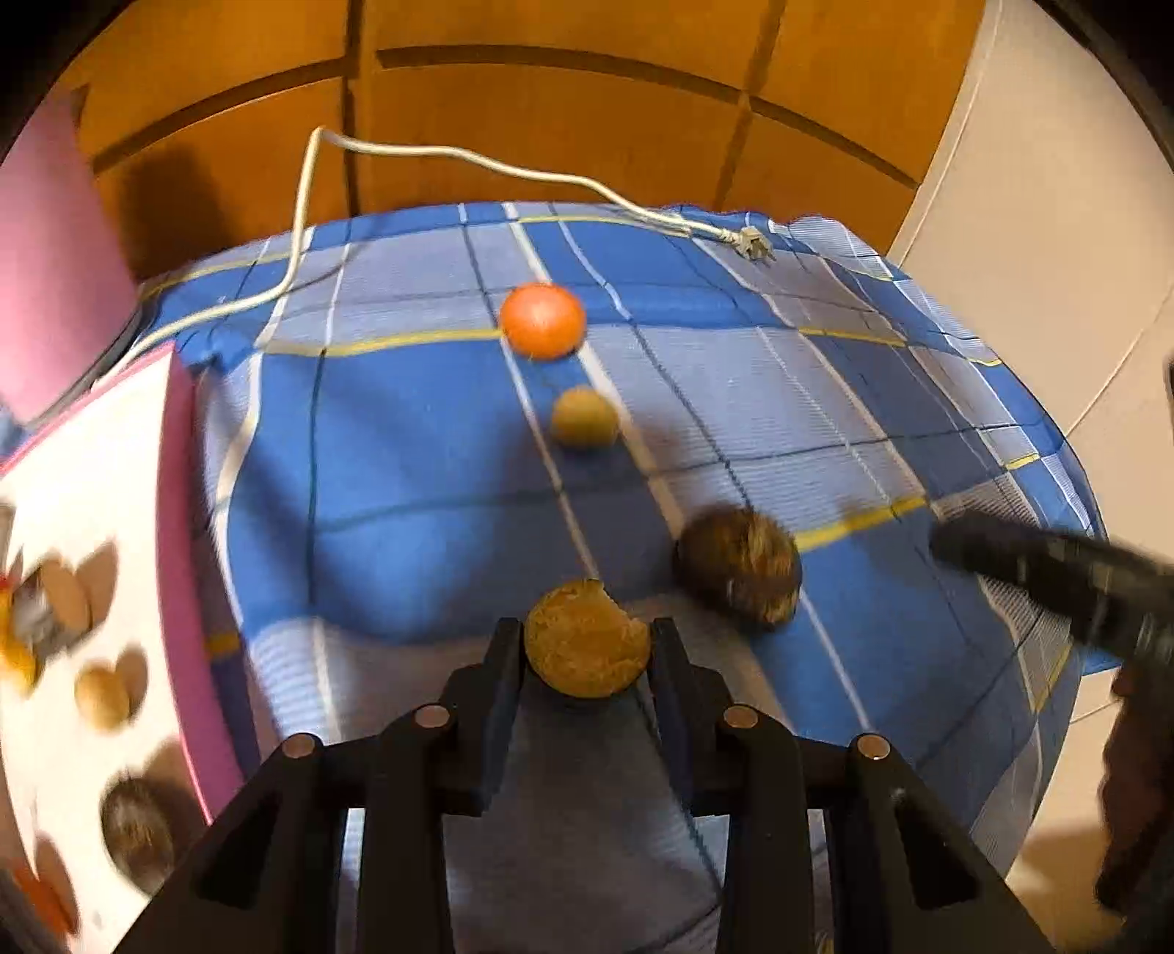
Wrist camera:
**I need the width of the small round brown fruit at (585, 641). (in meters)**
Around 0.032 meters across.

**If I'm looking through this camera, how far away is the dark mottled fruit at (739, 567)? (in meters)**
Close to 0.136 meters.

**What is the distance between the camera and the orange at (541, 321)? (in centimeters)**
Estimated at 19.2 centimeters.

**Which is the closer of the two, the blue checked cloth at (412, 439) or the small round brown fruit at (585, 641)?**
Going with the small round brown fruit.

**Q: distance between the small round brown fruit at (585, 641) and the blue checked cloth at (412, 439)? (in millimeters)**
I get 113 millimeters.

